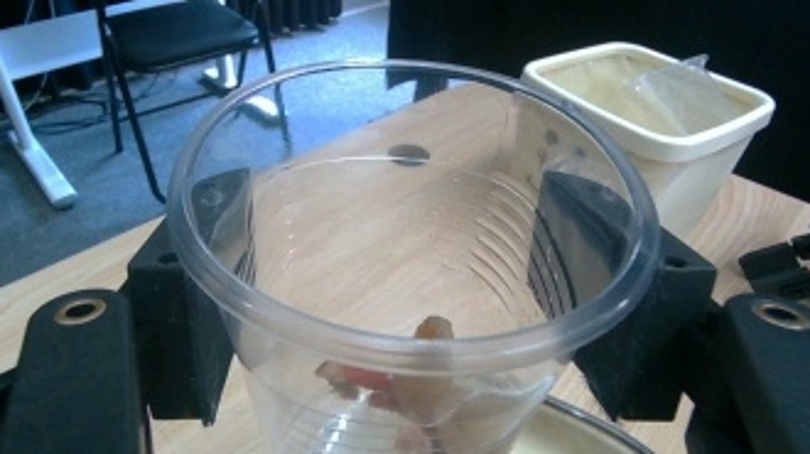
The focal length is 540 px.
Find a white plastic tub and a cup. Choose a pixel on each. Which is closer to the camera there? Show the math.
White plastic tub: pixel (683, 158), depth ≈ 38.1 cm
Cup: pixel (460, 187), depth ≈ 16.0 cm
Comparison: 16.0 < 38.1
Closer: cup
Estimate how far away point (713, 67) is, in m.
1.26
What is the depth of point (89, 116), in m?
1.95
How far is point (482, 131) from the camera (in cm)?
14.5
